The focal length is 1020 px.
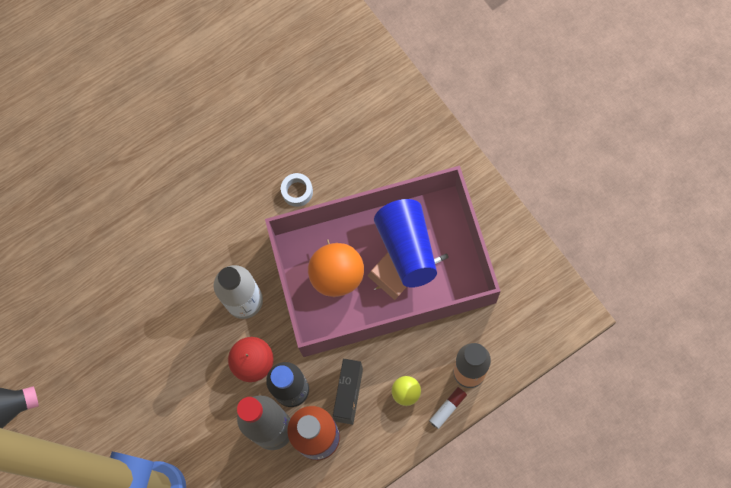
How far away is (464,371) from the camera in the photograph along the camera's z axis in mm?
1401

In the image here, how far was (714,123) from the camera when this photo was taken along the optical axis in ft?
8.548

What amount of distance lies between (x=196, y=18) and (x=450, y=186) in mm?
512

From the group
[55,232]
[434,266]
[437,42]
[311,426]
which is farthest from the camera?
[437,42]

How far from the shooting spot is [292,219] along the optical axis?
153.1 cm

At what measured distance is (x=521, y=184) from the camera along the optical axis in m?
2.581

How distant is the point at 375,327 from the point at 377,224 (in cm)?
15.9

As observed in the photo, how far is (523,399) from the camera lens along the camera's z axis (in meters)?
2.429

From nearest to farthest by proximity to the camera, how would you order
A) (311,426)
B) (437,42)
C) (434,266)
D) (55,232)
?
(311,426) → (434,266) → (55,232) → (437,42)

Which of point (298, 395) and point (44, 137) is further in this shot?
point (44, 137)

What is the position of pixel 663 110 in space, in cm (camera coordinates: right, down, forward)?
(76.4, -34.2, 262.2)

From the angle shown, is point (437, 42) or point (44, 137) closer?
point (44, 137)

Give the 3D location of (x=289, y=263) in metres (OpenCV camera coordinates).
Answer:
(-0.116, 0.030, 1.564)

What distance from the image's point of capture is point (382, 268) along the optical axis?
1.513 metres

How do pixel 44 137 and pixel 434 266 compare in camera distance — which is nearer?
pixel 434 266

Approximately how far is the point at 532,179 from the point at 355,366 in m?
1.261

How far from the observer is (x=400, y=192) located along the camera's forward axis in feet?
5.075

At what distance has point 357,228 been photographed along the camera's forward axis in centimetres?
157.6

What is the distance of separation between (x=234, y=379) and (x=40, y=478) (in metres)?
0.423

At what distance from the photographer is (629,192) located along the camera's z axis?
2.563 metres

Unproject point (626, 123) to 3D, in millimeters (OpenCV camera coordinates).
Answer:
(667, -309, 2616)

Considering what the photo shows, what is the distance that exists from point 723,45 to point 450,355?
1561mm

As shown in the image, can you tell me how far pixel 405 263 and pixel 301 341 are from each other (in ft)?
0.633
